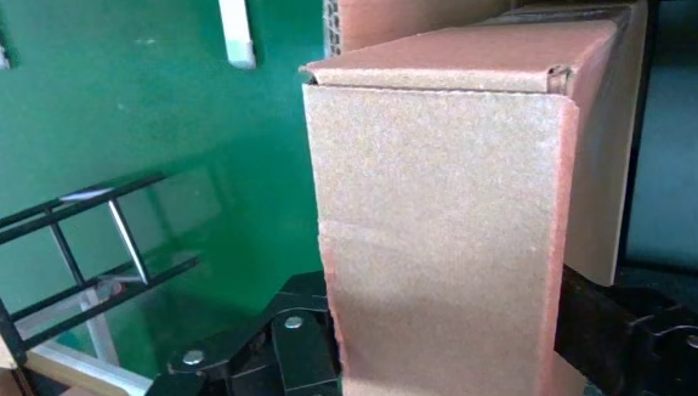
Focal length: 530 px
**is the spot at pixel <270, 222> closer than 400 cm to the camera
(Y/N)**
Y.

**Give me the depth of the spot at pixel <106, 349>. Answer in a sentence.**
I'd estimate 216 cm.

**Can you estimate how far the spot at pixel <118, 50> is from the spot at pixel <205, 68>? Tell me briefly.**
33 cm or so.

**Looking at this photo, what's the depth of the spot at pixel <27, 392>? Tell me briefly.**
About 156 cm from the camera.

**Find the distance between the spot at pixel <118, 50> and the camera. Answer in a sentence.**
It's roughly 158 cm from the lens.

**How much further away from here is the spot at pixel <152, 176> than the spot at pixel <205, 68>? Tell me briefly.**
31 cm, approximately.

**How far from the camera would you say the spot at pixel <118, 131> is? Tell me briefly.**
Roughly 175 cm.

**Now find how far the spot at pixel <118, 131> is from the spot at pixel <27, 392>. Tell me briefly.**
Looks like 81 cm.

